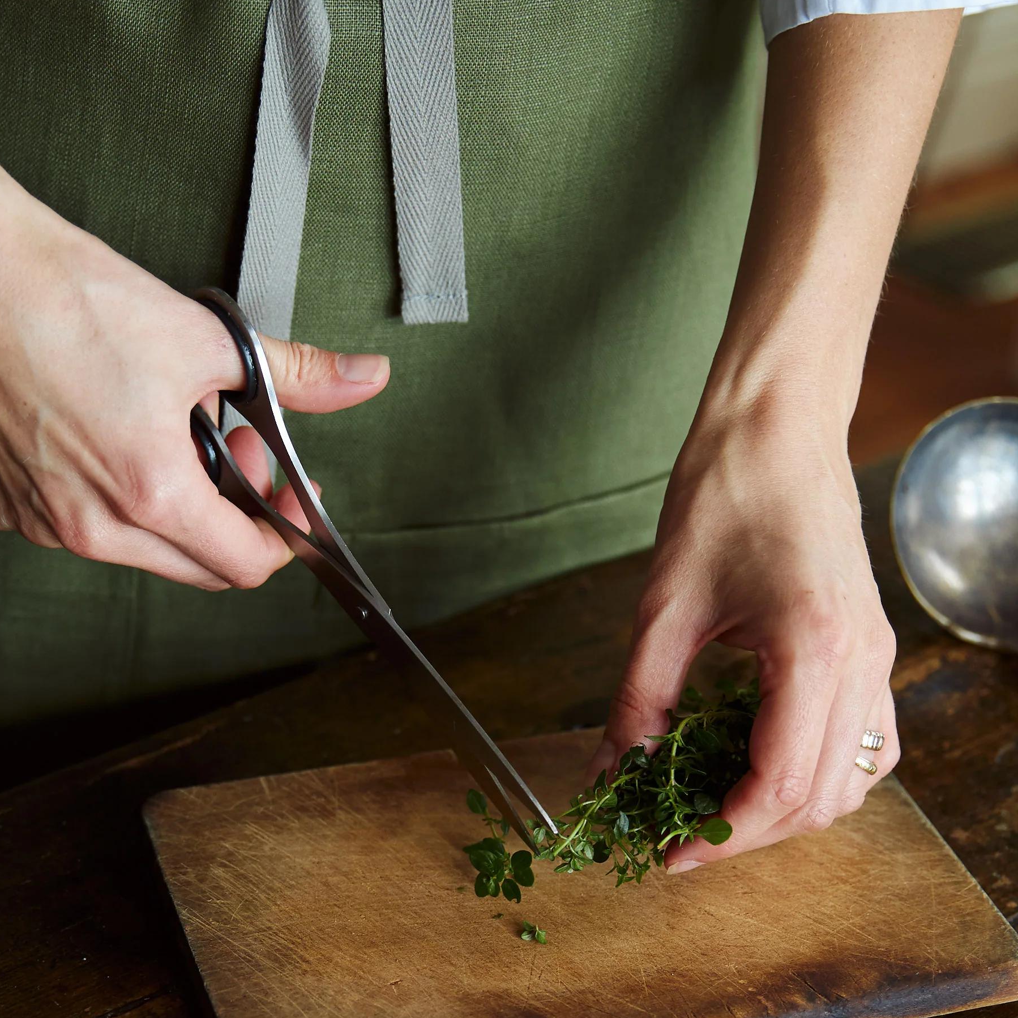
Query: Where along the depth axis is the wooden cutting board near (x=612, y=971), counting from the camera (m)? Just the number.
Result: 0.691
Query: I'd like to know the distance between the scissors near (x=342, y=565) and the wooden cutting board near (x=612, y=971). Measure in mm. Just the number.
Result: 154
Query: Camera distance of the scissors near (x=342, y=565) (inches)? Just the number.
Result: 28.6
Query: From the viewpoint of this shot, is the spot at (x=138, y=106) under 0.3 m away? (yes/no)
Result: No
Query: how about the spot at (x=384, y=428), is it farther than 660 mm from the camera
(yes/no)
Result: Yes
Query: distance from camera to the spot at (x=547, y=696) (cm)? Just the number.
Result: 81.3
